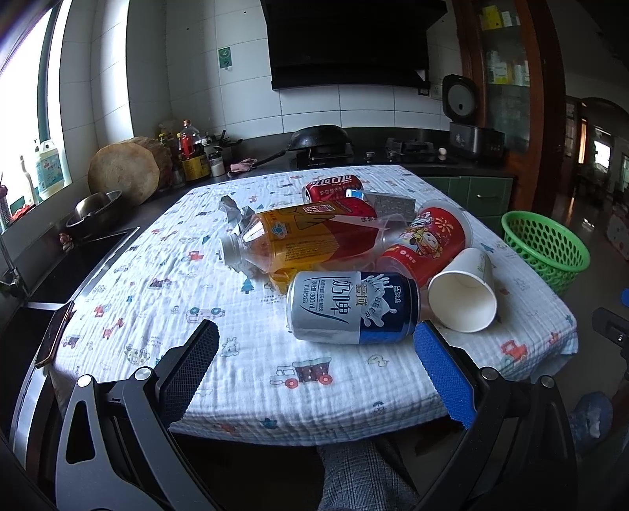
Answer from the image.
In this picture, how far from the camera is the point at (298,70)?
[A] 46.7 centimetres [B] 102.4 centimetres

[B] 102.4 centimetres

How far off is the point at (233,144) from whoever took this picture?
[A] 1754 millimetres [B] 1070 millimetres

[B] 1070 millimetres

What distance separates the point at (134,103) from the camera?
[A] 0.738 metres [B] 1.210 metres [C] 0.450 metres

[A] 0.738 metres

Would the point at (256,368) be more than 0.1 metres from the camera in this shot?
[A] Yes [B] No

[A] Yes

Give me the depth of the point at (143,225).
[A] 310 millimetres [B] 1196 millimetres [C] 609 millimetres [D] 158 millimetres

[C] 609 millimetres

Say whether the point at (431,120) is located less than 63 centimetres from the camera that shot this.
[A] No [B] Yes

[A] No

